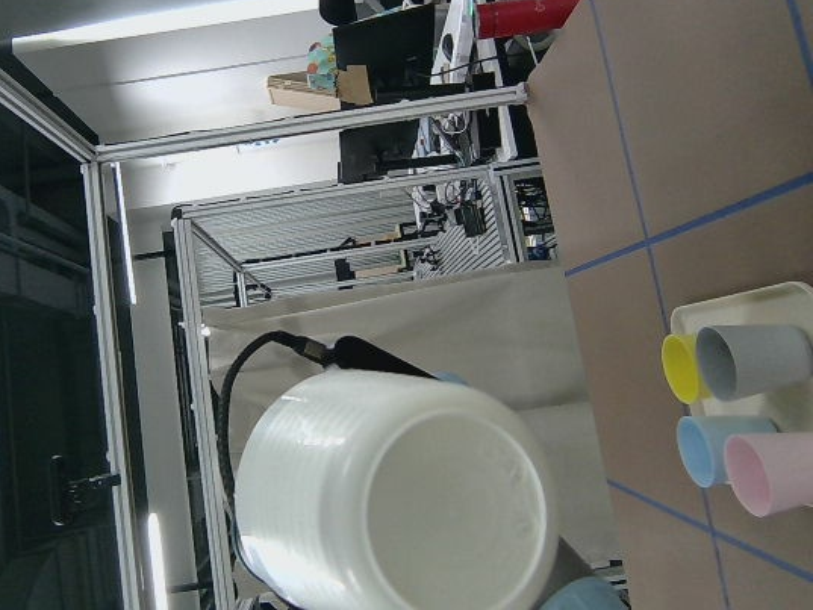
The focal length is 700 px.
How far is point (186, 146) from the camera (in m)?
1.459
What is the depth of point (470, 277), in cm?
196.5
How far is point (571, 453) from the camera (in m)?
1.864
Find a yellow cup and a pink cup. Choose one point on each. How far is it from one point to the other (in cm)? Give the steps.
Yellow cup: at (683, 376), depth ≈ 77.9 cm
Pink cup: at (768, 465), depth ≈ 63.5 cm
Difference across the image ≈ 5.5 cm
Depth difference = 77.9 − 63.5 = 14.4 cm
Distance = √(difference across the image² + depth difference²) = √(5.5² + 14.4²) = 15.4 cm
